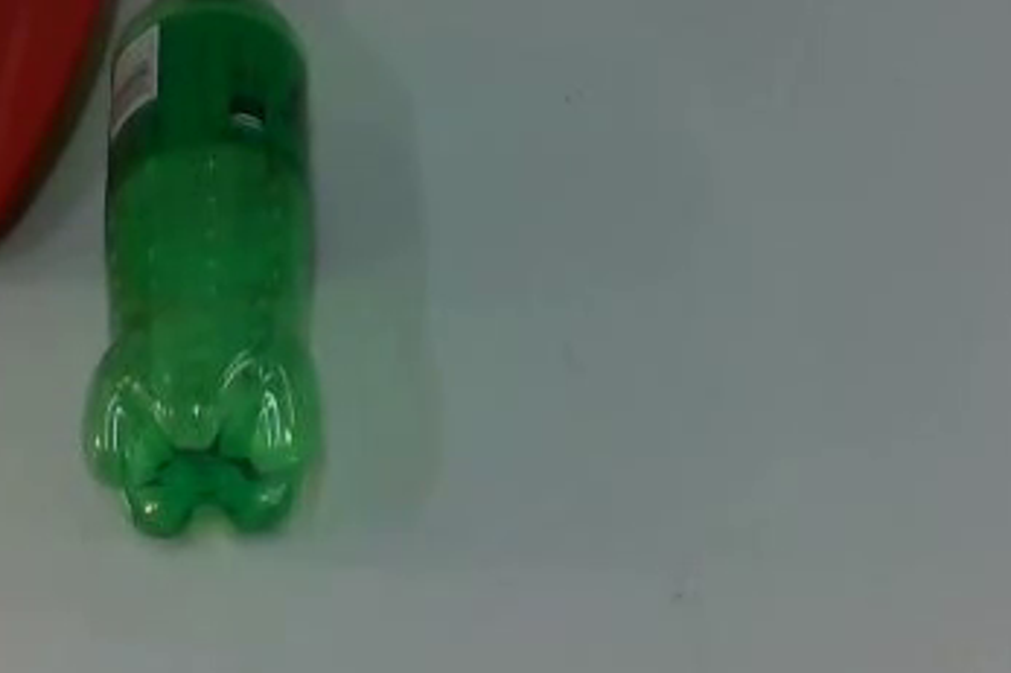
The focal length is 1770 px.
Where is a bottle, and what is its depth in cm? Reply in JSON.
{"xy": [202, 420], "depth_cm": 44.8}
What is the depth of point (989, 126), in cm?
57.2
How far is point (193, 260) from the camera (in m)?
0.47
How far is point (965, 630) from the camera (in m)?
0.45
